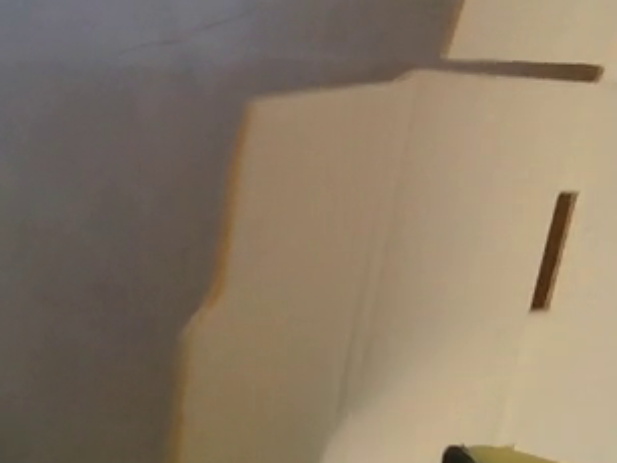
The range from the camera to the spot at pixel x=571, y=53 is 0.116 m.
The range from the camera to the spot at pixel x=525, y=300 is 0.126 m.
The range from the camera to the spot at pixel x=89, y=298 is 0.093 m.
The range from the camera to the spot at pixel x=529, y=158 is 0.117 m.
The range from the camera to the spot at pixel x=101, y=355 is 0.096 m.
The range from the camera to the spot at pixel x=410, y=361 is 0.119 m.
